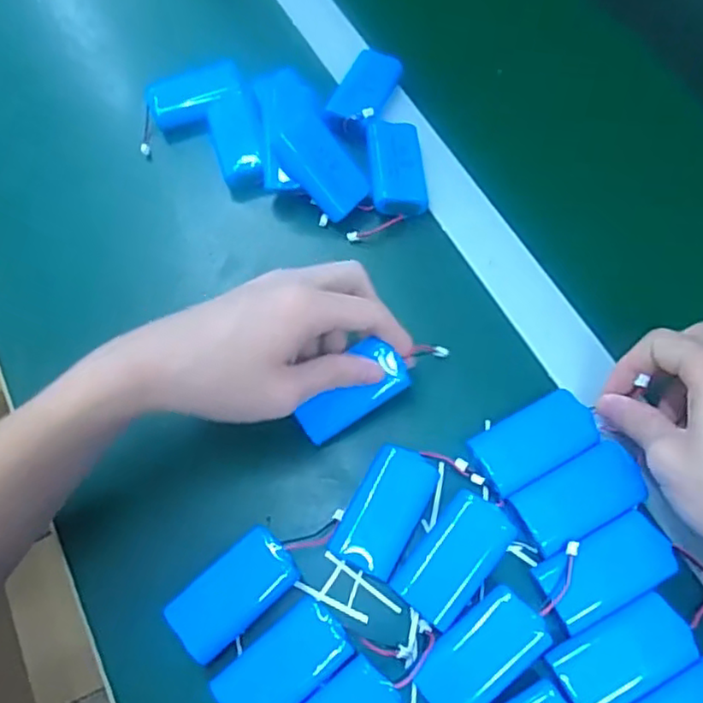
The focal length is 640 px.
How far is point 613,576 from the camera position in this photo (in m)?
0.33

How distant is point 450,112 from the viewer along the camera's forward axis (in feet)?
1.73

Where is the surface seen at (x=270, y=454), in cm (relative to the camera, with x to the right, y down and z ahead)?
(-4.9, 6.3, 39.4)

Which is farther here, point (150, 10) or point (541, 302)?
point (150, 10)

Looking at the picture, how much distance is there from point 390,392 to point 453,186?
163mm

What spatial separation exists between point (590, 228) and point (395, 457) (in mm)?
274

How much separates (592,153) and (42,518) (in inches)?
18.32

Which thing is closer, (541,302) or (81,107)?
(541,302)

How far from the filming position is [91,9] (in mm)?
579

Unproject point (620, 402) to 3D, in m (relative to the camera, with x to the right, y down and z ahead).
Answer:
(0.148, 0.028, 0.354)

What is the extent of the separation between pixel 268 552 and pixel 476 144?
362 millimetres

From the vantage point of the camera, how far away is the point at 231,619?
0.34 metres

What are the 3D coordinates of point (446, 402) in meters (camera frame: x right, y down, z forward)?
(0.058, 0.031, 0.393)

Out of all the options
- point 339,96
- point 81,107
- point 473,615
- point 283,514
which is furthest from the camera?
point 81,107

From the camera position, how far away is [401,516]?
0.36 m

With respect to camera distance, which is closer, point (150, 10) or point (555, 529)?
point (555, 529)

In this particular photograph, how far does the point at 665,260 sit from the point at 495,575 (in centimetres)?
28.7

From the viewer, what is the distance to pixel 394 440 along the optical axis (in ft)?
1.26

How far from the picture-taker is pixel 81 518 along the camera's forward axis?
37.4 cm

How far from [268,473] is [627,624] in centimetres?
21.0

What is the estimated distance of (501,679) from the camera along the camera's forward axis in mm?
319

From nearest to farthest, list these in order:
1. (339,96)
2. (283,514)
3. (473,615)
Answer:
(473,615) < (283,514) < (339,96)

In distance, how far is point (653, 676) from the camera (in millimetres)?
312
